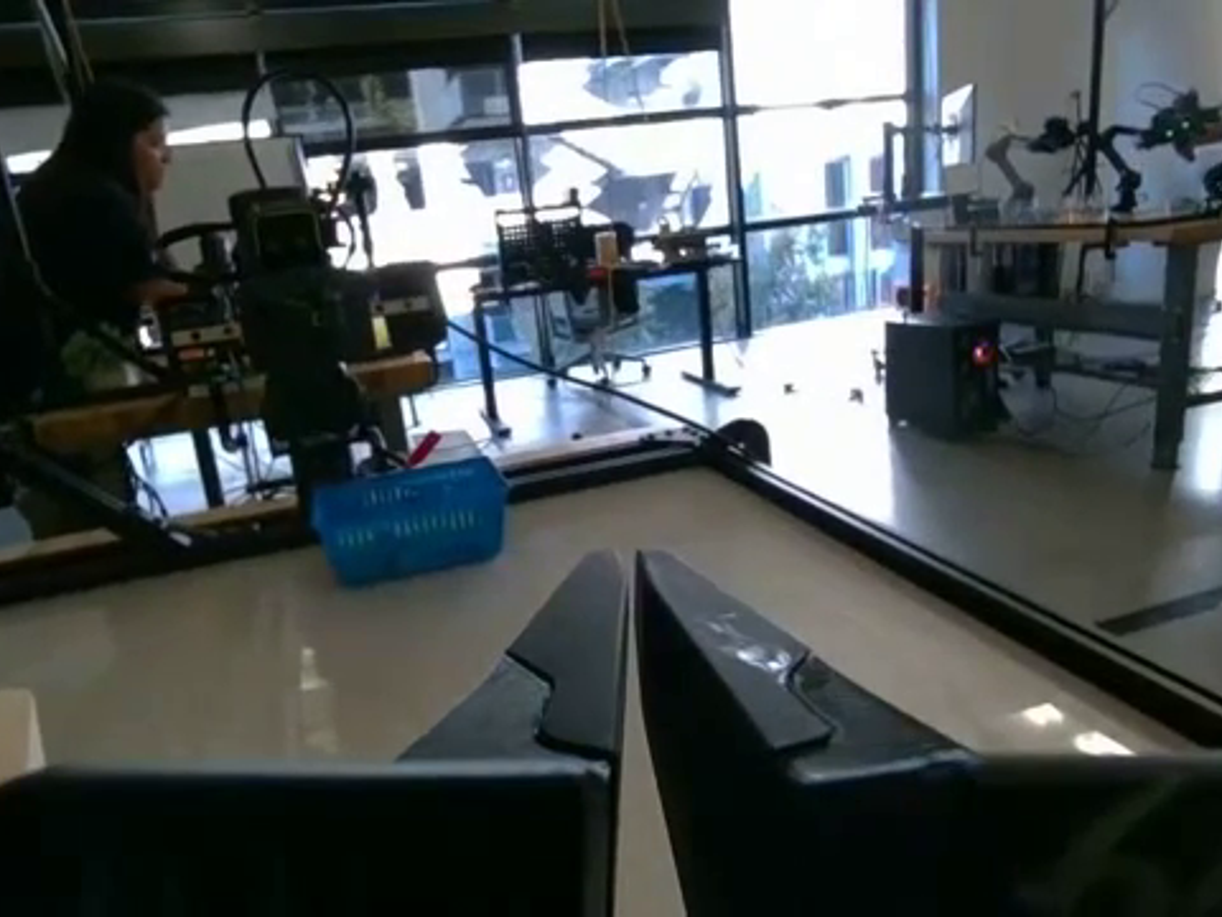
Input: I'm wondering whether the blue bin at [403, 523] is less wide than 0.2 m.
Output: Yep.
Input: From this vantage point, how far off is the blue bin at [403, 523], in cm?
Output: 62.0 cm.
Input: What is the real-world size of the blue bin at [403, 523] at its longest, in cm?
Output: 13.7 cm.
